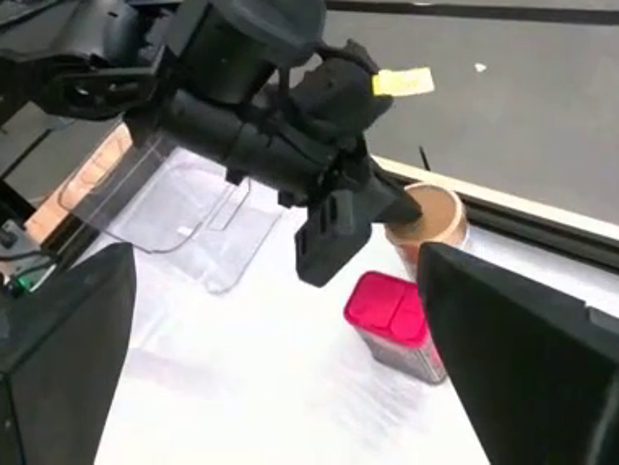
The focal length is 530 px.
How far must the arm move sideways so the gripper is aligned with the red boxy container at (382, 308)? right by 102 mm
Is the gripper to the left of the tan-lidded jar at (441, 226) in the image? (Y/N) Y
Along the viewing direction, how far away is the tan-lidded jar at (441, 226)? 391 mm
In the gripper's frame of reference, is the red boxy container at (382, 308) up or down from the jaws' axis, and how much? down by 178 mm
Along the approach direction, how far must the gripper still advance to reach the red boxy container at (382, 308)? 241 mm
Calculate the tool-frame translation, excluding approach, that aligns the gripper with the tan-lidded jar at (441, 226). right by 144 mm / down by 118 mm
